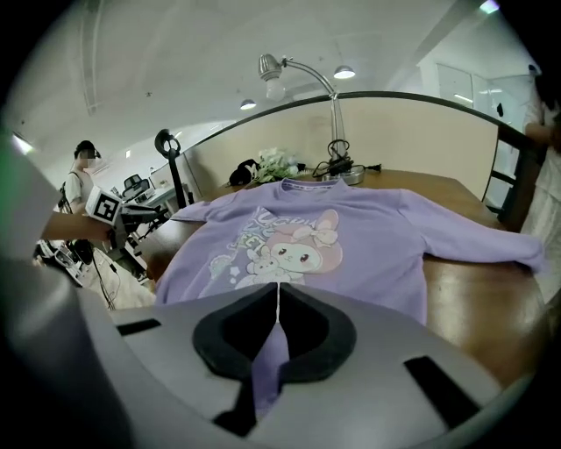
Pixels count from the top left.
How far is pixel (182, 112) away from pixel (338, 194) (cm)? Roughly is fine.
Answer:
513 centimeters
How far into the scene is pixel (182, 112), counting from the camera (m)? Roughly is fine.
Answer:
2.83 meters
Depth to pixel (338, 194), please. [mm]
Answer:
270 millimeters
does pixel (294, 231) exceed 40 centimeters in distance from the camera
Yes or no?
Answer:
no
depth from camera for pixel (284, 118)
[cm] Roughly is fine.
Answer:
46 centimeters
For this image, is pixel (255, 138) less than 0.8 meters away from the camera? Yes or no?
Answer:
yes
